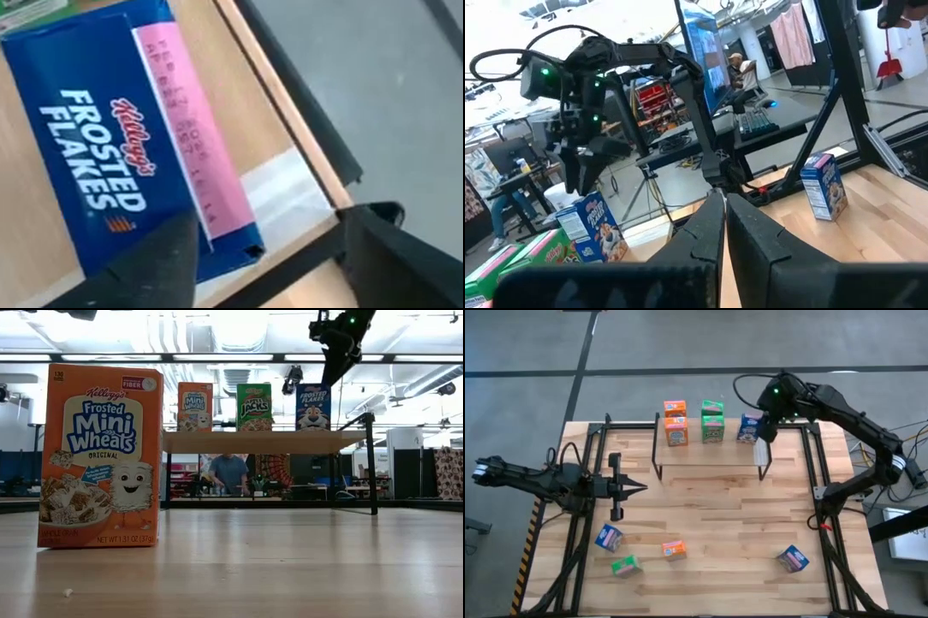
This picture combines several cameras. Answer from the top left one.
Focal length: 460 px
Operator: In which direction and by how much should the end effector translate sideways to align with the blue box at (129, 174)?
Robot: It's 0.037 m left.
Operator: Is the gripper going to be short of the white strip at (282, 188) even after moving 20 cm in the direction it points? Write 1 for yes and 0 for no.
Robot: 0
